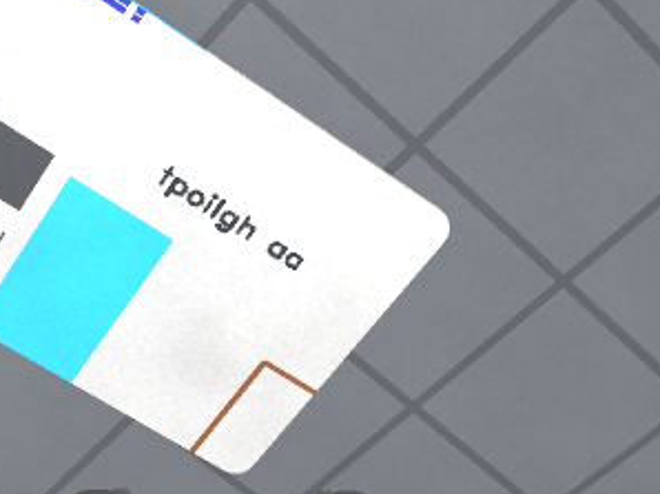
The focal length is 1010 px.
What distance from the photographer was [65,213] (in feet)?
0.454

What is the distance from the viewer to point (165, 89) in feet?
0.428

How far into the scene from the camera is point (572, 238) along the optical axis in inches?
5.53

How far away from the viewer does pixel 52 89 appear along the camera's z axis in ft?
0.429

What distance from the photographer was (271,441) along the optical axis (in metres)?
0.155

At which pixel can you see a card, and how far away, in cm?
(71,171), 13.6 cm

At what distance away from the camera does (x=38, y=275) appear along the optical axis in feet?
0.468

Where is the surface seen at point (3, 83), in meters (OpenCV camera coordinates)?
(-0.042, -0.021, 0.130)

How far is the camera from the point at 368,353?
0.488ft

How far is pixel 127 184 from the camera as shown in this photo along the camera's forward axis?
0.448 feet
